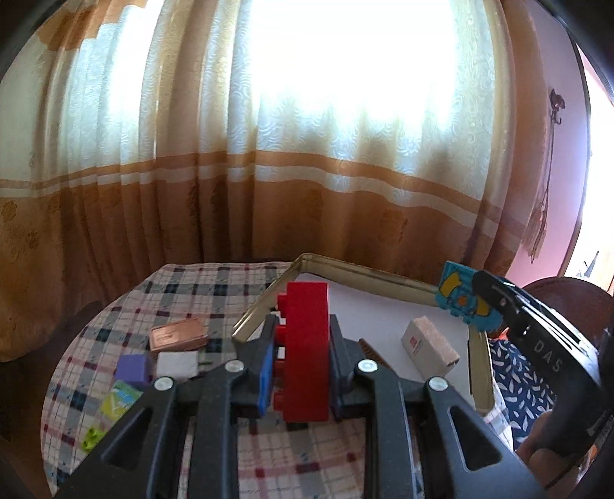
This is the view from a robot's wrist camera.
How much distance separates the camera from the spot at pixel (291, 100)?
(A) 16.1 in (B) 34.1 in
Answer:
(A) 16.1 in
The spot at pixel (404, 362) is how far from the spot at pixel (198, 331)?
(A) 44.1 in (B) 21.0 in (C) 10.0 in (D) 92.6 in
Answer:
(C) 10.0 in
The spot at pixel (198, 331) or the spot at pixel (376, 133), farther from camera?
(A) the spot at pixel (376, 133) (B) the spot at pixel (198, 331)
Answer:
(A) the spot at pixel (376, 133)
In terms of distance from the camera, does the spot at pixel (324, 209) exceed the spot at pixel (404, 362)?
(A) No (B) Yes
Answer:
(B) Yes
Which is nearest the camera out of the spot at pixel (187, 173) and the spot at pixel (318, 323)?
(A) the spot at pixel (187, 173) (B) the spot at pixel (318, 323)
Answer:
(B) the spot at pixel (318, 323)
